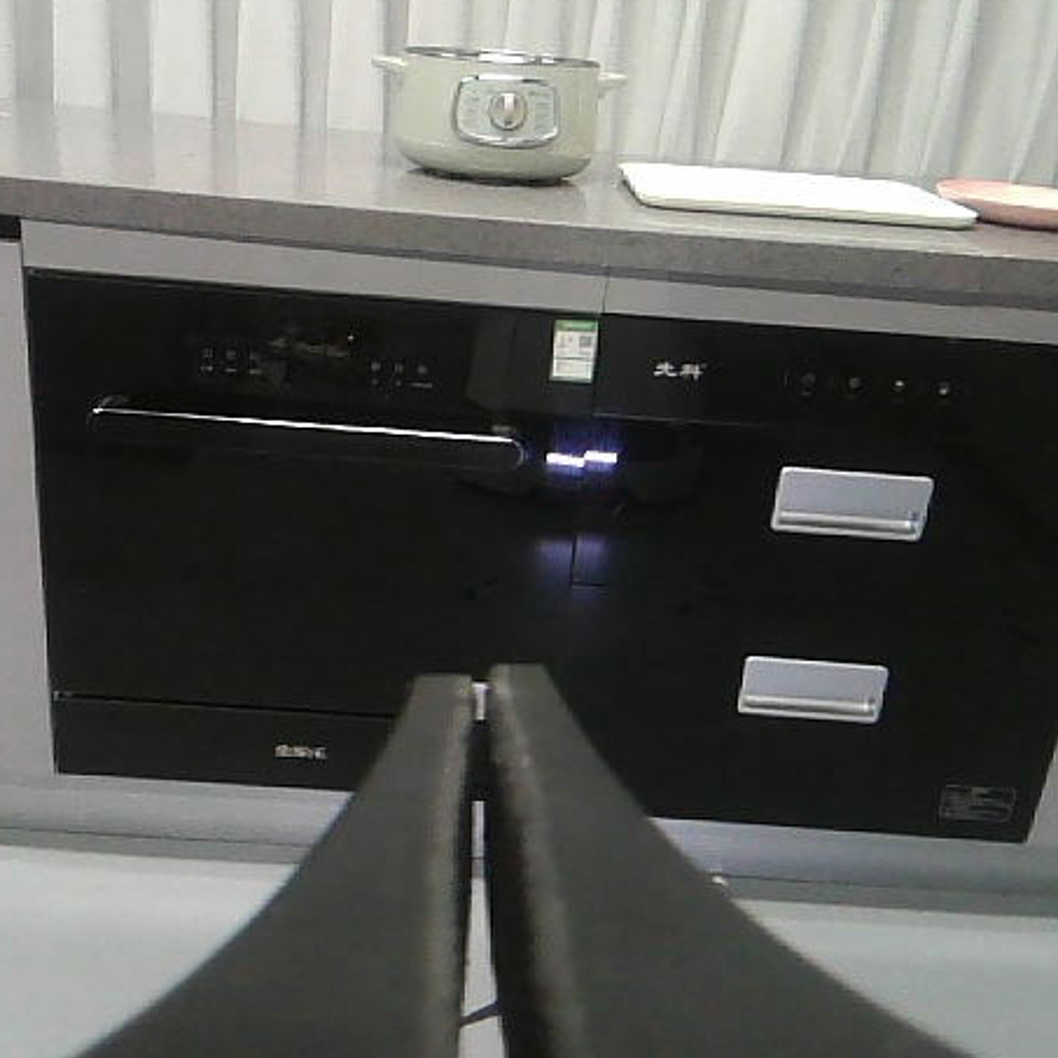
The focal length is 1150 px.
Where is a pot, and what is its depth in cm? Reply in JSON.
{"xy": [489, 115], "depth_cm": 126.8}
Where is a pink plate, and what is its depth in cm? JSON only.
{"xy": [1019, 204], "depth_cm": 127.8}
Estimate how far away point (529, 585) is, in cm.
128.5
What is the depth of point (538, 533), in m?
1.261
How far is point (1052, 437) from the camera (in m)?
1.212
